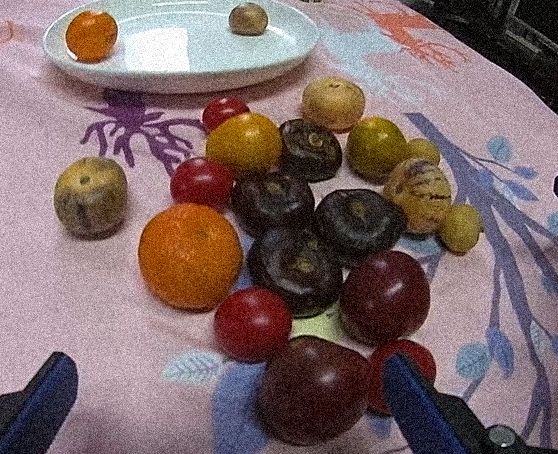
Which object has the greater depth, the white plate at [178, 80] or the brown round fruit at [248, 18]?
brown round fruit
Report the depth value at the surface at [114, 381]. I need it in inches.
5.3
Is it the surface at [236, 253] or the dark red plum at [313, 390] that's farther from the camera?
surface at [236, 253]
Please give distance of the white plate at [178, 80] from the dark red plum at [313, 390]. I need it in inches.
8.2
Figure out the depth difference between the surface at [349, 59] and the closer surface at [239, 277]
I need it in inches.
7.6
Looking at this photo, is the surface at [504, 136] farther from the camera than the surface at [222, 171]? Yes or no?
yes
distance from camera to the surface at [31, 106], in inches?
9.4
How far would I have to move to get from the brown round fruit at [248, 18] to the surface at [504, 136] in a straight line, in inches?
10.8
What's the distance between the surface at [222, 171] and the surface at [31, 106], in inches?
6.9
